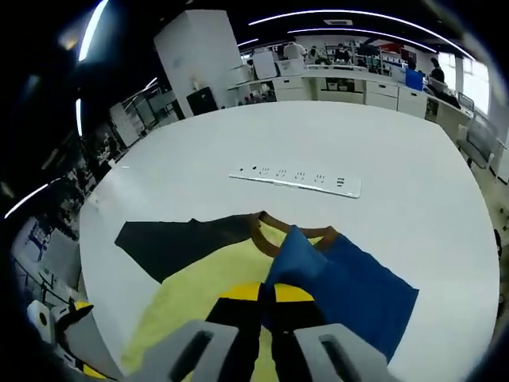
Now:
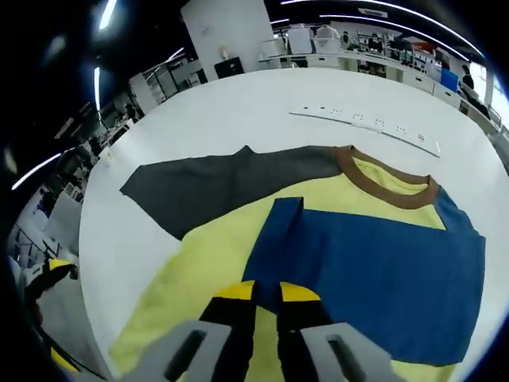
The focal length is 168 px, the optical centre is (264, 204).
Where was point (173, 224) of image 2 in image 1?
[155, 272]
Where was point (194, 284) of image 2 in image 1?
[169, 308]
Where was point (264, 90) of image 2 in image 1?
[218, 143]
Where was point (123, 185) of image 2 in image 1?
[116, 238]
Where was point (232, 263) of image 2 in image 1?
[186, 296]
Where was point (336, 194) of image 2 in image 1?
[242, 255]
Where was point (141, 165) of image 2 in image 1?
[127, 221]
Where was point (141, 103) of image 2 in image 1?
[122, 133]
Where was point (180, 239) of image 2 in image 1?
[161, 283]
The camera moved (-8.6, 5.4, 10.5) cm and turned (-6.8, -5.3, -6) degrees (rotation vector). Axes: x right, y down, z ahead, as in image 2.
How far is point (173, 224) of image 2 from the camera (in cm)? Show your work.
In image 1: (155, 272)
Lens distortion: too large to triangulate
Depth by eye ≈ 18.4 cm
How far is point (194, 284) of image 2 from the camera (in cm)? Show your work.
In image 1: (169, 308)
Lens distortion: too large to triangulate
Depth by eye ≈ 13.0 cm
